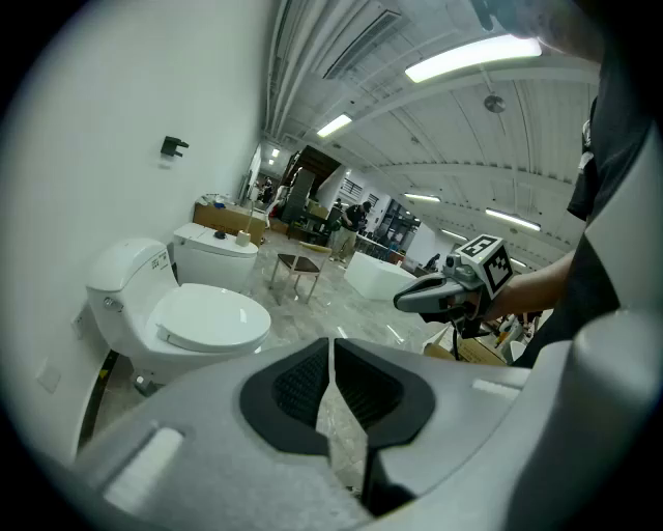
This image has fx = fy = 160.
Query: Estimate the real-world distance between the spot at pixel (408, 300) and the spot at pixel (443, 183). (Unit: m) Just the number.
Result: 4.40
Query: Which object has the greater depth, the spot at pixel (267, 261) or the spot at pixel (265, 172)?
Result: spot at pixel (265, 172)
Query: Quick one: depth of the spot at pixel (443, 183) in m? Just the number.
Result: 3.10
